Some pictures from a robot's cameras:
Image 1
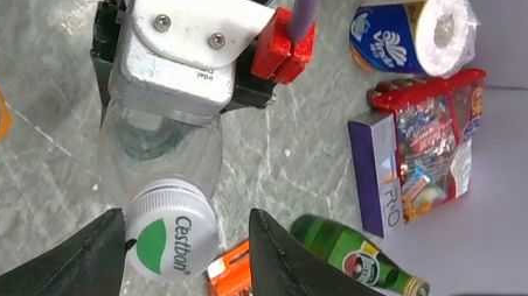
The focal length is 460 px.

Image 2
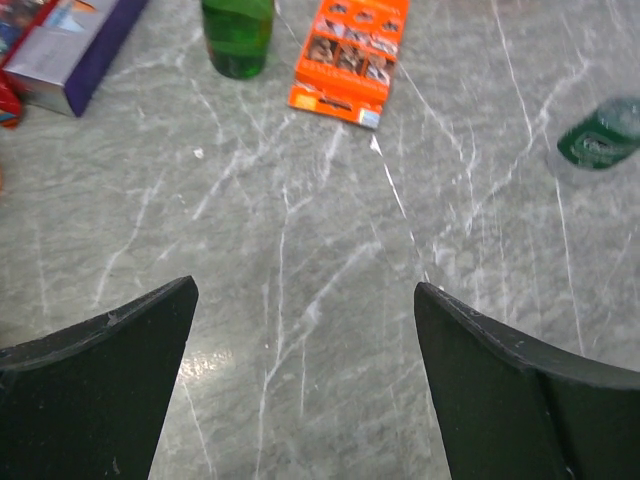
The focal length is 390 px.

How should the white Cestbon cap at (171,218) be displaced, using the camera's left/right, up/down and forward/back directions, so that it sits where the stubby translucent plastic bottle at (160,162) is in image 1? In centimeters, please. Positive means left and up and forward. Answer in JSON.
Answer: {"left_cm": 0.7, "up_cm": 1.8, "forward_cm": 3.8}
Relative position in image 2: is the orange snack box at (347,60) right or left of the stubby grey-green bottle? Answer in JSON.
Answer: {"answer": "left"}
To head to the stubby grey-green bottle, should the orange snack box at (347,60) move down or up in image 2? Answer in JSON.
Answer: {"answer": "down"}
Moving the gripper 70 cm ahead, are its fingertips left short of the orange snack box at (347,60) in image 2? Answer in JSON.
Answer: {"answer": false}
